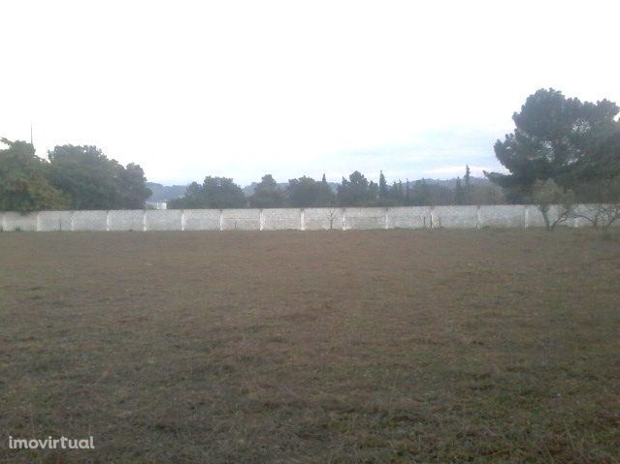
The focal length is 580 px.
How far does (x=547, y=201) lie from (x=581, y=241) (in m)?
6.11

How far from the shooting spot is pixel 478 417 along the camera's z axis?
399cm

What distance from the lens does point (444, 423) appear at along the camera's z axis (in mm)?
3889

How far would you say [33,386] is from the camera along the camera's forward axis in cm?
484

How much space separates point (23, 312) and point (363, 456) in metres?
6.32

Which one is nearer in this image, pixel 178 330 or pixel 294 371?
pixel 294 371

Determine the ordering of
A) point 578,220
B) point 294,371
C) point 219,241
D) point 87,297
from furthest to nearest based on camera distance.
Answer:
point 578,220 > point 219,241 > point 87,297 > point 294,371

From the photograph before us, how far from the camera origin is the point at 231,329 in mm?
6781

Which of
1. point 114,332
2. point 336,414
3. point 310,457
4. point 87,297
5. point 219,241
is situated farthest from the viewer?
point 219,241

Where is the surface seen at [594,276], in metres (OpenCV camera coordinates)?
(5.39, 0.85, 11.00)

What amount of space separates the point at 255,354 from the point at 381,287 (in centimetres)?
479

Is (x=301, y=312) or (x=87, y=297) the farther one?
(x=87, y=297)

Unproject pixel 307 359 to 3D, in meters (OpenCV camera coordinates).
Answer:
(-0.03, 1.20, 5.45)

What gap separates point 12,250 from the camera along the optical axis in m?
21.1

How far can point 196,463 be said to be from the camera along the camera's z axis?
342 centimetres

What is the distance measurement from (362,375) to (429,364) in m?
0.68

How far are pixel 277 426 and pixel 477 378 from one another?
72.7 inches

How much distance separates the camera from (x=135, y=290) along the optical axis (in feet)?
33.7

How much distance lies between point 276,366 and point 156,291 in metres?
5.39

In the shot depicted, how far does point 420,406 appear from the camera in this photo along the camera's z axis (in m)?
4.19

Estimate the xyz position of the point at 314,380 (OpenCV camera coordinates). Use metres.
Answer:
(0.04, 1.24, 4.86)

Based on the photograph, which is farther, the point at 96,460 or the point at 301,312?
the point at 301,312

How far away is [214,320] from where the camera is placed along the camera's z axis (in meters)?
7.39
